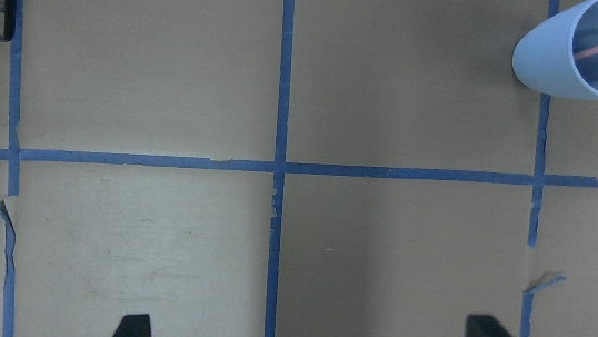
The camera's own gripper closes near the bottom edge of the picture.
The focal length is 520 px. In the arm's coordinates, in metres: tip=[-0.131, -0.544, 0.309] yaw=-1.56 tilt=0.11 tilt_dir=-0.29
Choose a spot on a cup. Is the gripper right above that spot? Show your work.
Cup: at (566, 57)
Spot straight below the gripper: (269, 201)
Error right in the picture ≈ 0.214 m
Error up in the picture ≈ 0.113 m
Picture right, in the arm's axes = (cos(yaw), sin(yaw)) = (cos(-1.56), sin(-1.56)) = (0.011, -1.000)
Picture up, in the arm's axes = (-sin(yaw), cos(yaw)) = (1.000, 0.011)
Move = error right * picture right + error up * picture up = 0.214 * (0.011, -1.000) + 0.113 * (1.000, 0.011) = (0.115, -0.213) m
New position = tip + move = (-0.131, -0.544) + (0.115, -0.213) = (-0.016, -0.757) m
Distance to move = sqrt(0.115^2 + (-0.213)^2) = 0.242 m
Lined up (within 0.02 m)? 0.242 >= 0.02, so no
